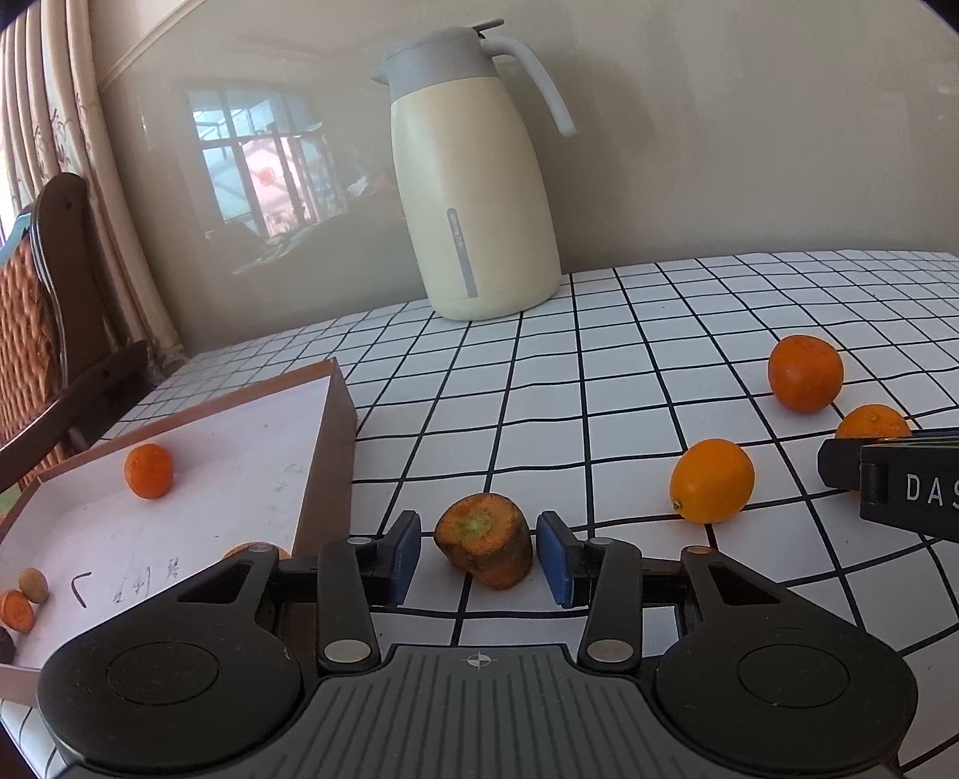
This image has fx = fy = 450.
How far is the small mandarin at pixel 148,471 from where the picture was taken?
247 millimetres.
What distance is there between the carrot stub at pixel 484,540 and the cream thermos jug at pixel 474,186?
295 millimetres.
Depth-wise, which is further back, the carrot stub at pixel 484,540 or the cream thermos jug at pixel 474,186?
The cream thermos jug.
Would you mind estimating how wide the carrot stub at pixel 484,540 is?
37 millimetres.
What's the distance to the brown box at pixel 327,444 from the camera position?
207 millimetres.
